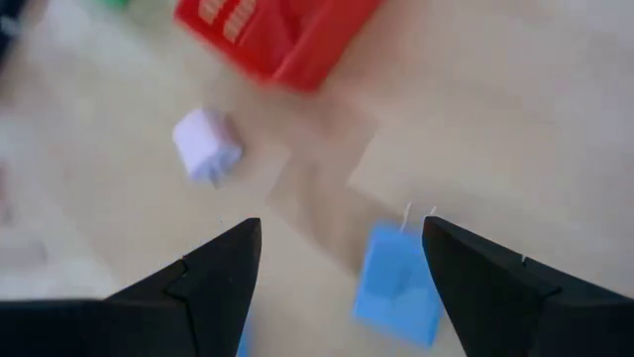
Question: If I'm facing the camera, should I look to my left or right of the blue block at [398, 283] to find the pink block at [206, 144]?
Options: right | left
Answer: right

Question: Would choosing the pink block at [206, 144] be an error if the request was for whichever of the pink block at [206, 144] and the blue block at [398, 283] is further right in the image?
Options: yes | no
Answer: yes

